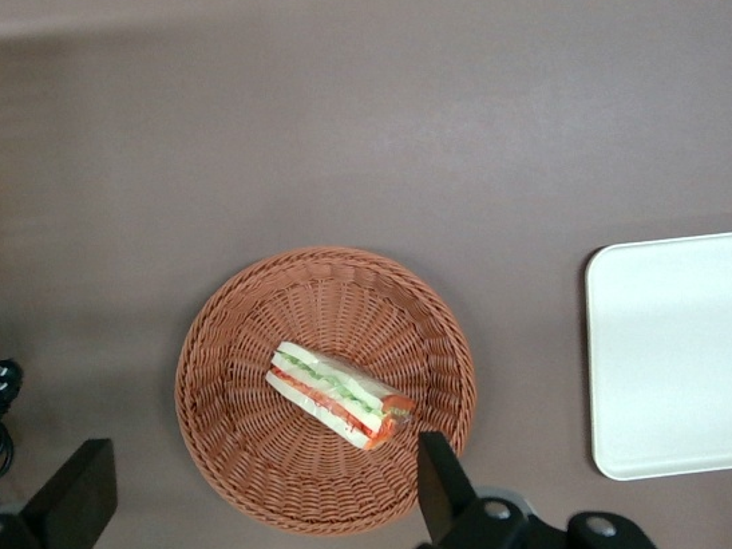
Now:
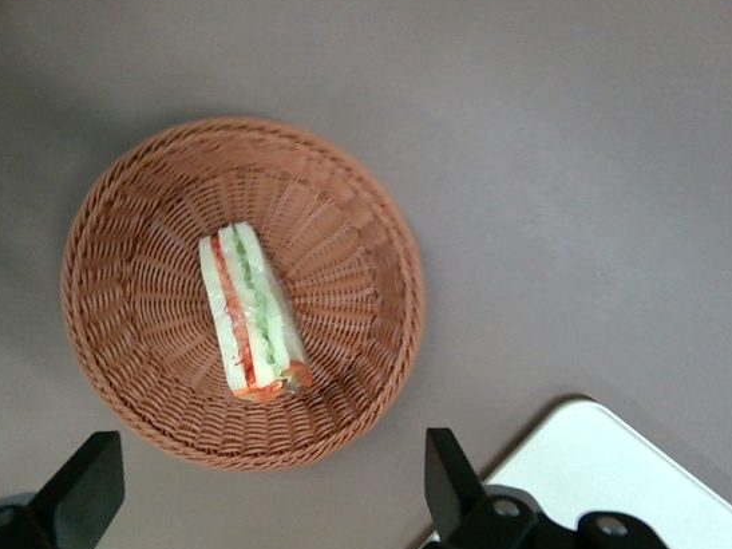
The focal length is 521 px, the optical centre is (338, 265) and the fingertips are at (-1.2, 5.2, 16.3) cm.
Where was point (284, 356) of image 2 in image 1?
[375, 400]
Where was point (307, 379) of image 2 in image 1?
[407, 403]
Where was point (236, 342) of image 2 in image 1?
[339, 418]
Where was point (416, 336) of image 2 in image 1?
[448, 314]
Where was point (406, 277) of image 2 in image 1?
[406, 285]
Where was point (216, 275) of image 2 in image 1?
[293, 389]
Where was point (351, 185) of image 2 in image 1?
[323, 262]
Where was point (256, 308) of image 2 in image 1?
[334, 387]
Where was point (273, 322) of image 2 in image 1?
[350, 385]
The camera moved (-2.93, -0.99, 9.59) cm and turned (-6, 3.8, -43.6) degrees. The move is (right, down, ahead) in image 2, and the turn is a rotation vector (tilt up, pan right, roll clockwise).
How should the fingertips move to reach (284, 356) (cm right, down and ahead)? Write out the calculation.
Match in image 1: (375, 400)
Lens distortion: small
With the camera's turn undone = (375, 400) rotated by (6, -3.8, 43.6) degrees = (261, 325)
Disparity in y = 325 - 356 = -31 px
Pixels from centre = 325 - 265 = 60 px
Depth = (focal length * move down - pixels from centre * move ahead) / disparity = (521 * (-0.99) - 60 * 9.59) / (-31) = (-515.79 - 575.4) / (-31) = -1091.19 / (-31) = 35.2 cm
Right of the camera = (x - centre x) * depth / focal length = (284 - 338) * 35.2 / 521 = -3.6 cm
Down from the camera = (y - centre y) * depth / focal length = (356 - 265) * 35.2 / 521 = 6.1 cm
Offset = (right, down, depth) - fingertips = (-3.6, 6.1, 35.2) - (-1.2, 5.2, 16.3) = (-2.4, 0.9, 18.9) cm
Between the fingers? no
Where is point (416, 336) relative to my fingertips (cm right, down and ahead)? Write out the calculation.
Match in image 1: (448, 314)
Lens distortion: small
With the camera's turn undone = (448, 314) rotated by (6, -3.8, 43.6) degrees = (371, 313)
Disparity in x = 371 - 416 = -45 px
Pixels from centre = 371 - 338 = 33 px
Depth = (focal length * move right - pixels from centre * move ahead) / disparity = (521 * (-2.93) - 33 * 9.59) / (-45) = (-1526.53 - 316.47) / (-45) = -1843 / (-45) = 41.0 cm
Right of the camera = (x - centre x) * depth / focal length = (416 - 338) * 41.0 / 521 = 6.1 cm
Down from the camera = (y - centre y) * depth / focal length = (336 - 265) * 41.0 / 521 = 5.6 cm
Offset = (right, down, depth) - fingertips = (6.1, 5.6, 41.0) - (-1.2, 5.2, 16.3) = (7.3, 0.4, 24.7) cm
Between the fingers? no
